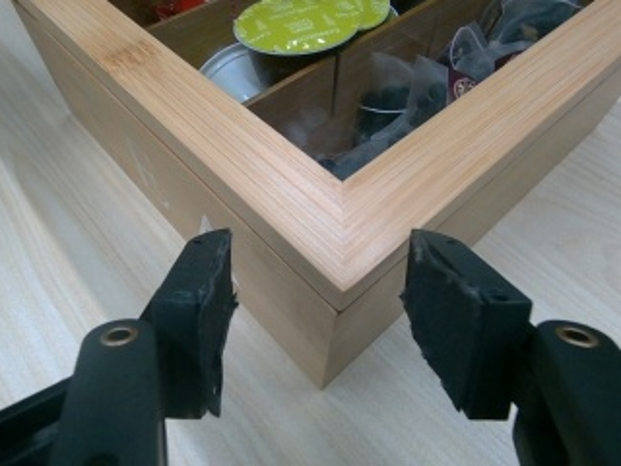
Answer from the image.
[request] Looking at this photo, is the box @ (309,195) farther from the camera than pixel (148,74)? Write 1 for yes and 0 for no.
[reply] 0
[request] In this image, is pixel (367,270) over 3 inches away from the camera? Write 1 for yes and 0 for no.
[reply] 1
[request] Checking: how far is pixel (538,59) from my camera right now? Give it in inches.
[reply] Approx. 6.0 inches
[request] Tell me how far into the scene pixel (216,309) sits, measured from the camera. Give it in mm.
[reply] Approx. 79 millimeters
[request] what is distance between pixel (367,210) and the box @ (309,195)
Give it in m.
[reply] Approx. 0.016 meters
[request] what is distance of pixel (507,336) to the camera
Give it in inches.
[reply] Approx. 2.8 inches
